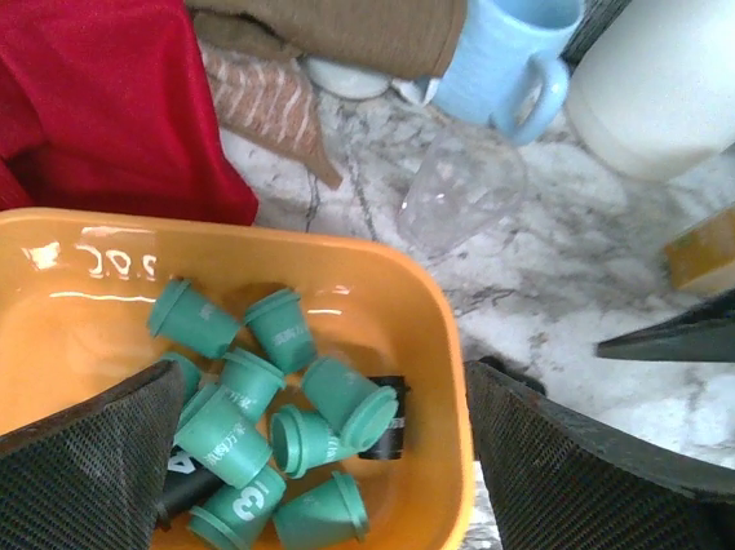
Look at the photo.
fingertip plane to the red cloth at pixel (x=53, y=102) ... 6.1 inches
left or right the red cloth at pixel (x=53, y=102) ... left
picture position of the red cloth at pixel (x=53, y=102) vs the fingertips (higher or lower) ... higher
